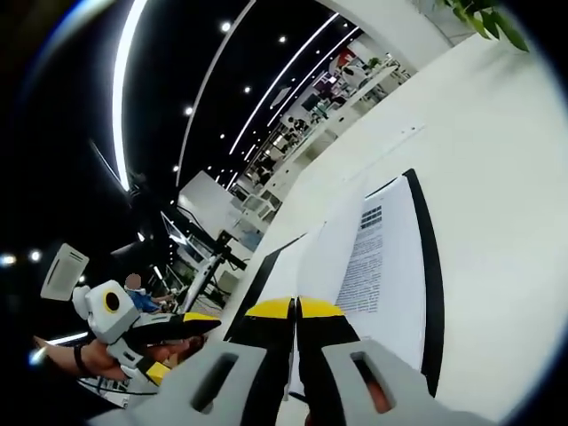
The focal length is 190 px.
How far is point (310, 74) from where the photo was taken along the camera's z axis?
527.6 cm

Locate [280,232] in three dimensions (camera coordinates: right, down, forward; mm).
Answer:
(-35, 51, 641)

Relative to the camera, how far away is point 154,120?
2.215 meters

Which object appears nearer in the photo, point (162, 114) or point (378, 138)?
point (378, 138)

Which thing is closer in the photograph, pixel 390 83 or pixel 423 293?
pixel 423 293

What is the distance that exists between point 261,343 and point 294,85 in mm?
7023

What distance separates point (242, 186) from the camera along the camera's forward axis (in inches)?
209.75

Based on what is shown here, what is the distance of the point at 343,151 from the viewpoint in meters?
0.681

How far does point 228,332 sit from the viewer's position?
1.333 ft

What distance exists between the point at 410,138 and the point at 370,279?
0.999 feet

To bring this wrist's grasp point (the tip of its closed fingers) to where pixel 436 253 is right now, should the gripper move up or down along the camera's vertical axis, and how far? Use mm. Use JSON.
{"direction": "up", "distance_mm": 28}

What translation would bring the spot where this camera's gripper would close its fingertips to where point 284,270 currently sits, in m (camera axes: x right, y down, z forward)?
(-0.018, 0.053, 0.270)

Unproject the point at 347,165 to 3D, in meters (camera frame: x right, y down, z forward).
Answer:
(0.168, -0.154, 0.527)

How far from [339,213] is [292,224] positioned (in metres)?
0.249

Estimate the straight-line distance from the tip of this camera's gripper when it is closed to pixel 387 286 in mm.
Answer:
94

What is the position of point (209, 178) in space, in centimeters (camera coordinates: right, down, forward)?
(-232.2, -108.6, 488.2)

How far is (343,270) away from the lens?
23.0cm

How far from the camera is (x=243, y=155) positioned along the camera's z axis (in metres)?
5.472

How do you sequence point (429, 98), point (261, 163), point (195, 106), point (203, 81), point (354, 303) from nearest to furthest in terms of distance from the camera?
point (354, 303) < point (429, 98) < point (203, 81) < point (195, 106) < point (261, 163)

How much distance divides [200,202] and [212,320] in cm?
484.0

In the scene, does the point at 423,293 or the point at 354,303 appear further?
the point at 354,303

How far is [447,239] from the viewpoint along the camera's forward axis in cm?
13.2

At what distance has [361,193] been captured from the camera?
1.113 feet

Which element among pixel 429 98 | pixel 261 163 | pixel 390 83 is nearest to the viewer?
pixel 429 98

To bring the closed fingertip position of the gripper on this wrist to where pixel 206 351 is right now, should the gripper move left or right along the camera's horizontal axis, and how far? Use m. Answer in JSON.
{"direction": "left", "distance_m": 0.035}

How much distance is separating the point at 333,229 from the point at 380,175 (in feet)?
0.461

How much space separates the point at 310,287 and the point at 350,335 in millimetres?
207
